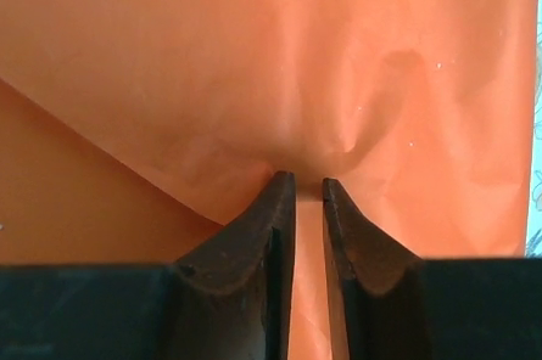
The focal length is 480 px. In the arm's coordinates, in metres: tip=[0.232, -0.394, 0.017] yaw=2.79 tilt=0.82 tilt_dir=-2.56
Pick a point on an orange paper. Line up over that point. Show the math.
Orange paper: pixel (240, 7)
Where the gripper would land: (302, 182)
Error right in the picture ≈ -0.019 m
Error up in the picture ≈ 0.054 m
Picture right, in the arm's axes = (cos(yaw), sin(yaw)) = (cos(2.79), sin(2.79)) = (-0.939, 0.344)
Picture up, in the arm's axes = (-sin(yaw), cos(yaw)) = (-0.344, -0.939)
Move = error right × picture right + error up × picture up = -0.019 × (-0.939, 0.344) + 0.054 × (-0.344, -0.939) = (-0.001, -0.057) m
Goal = tip + move = (0.232, -0.394) + (-0.001, -0.057) = (0.231, -0.451) m
Length of the move = √((-0.001)² + (-0.057)²) = 0.057 m
Lined up already (within 0.02 m)? 0.057 ≥ 0.02, so no
